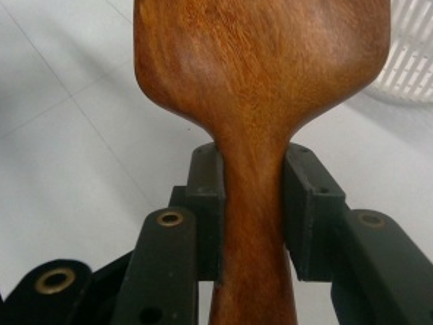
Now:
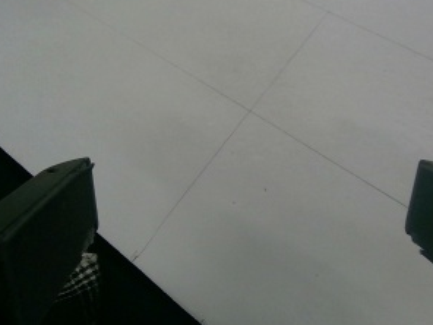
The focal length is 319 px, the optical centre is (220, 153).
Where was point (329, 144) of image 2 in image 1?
out of view
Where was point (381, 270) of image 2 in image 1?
out of view
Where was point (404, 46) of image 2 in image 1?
out of view
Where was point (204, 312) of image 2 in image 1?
out of view
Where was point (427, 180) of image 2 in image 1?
on the gripper
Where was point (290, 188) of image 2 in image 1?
out of view
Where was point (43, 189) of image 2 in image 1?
on the gripper
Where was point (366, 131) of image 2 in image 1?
out of view
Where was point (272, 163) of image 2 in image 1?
out of view
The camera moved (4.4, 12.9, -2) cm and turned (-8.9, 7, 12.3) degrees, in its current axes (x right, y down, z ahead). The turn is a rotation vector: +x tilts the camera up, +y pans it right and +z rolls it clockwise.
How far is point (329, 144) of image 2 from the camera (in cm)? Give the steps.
Match in image 1: out of view, so can't triangulate
Depth ≈ 18.4 cm
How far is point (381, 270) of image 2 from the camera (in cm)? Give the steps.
Match in image 1: out of view, so can't triangulate
Depth ≈ 15.9 cm
